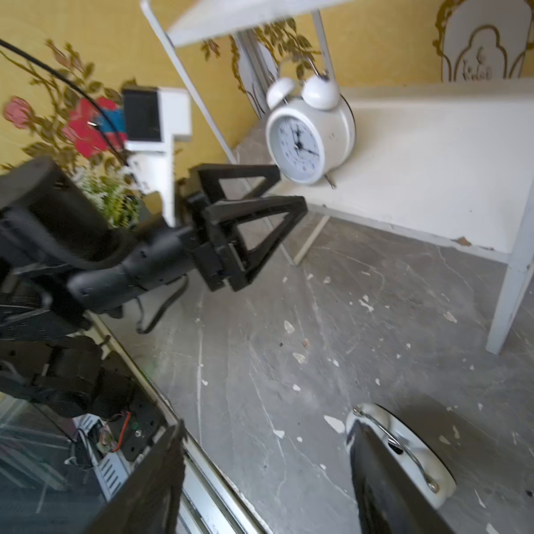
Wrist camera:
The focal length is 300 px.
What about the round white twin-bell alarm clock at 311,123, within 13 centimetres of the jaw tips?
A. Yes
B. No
B
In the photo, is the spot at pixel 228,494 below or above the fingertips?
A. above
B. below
B
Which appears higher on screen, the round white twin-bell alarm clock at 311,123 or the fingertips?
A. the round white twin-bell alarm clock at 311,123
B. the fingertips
A
